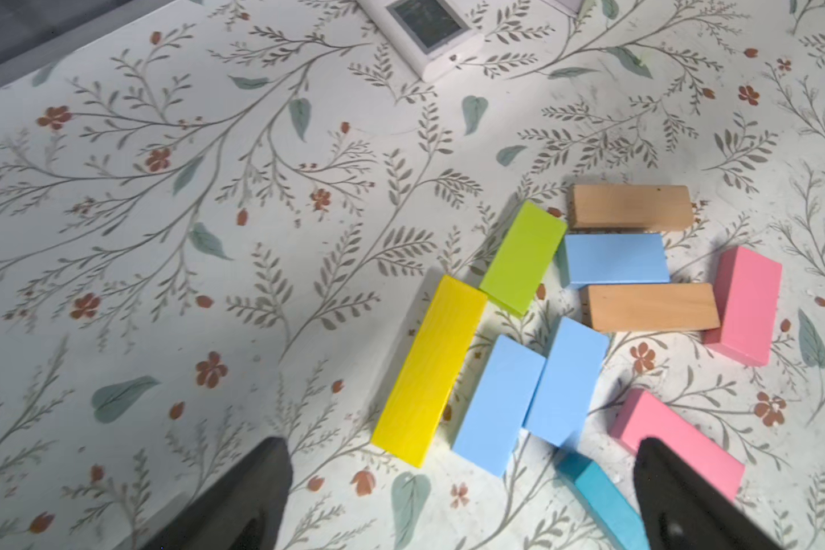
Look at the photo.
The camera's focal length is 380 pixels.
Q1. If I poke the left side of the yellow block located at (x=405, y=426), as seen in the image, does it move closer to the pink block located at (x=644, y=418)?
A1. yes

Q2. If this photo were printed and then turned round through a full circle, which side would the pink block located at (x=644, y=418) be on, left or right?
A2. right

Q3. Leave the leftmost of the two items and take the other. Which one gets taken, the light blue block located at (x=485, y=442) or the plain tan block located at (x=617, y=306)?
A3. the plain tan block

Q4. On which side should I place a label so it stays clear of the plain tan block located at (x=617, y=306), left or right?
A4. left

